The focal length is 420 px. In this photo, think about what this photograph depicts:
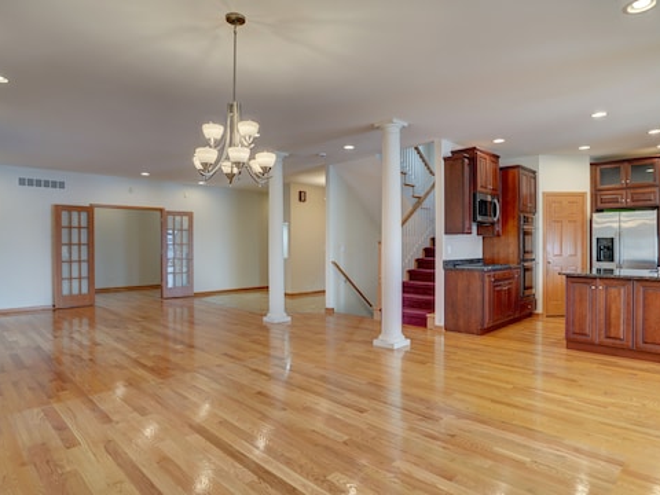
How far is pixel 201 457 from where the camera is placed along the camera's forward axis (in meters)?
2.49

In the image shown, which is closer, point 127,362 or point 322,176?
point 127,362

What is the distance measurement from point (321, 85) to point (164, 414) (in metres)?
2.97

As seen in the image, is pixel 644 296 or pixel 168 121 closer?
pixel 644 296

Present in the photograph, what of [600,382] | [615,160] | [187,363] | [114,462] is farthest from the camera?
[615,160]

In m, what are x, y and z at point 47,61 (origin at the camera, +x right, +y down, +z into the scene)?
(-2.17, -1.44, 3.35)

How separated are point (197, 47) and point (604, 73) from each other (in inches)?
129

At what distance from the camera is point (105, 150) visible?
21.6 feet

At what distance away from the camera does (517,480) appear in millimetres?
2164

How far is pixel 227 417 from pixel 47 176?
299 inches

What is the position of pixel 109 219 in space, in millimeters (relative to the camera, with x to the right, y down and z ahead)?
(-5666, -727, 11119)

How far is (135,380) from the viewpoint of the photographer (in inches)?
156

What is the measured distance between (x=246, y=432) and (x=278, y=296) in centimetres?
402

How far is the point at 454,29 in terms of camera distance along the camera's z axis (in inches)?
109

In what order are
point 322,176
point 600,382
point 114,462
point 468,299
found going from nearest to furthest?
point 114,462, point 600,382, point 468,299, point 322,176

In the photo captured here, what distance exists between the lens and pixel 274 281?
681cm

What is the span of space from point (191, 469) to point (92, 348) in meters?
3.51

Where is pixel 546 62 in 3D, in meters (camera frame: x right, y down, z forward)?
(1.71, -1.46, 3.25)

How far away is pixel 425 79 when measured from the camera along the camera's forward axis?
143 inches

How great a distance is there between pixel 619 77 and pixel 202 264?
914 cm

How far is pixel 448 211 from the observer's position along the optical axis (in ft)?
19.4

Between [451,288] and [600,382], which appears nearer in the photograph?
[600,382]

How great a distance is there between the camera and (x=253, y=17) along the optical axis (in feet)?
8.72
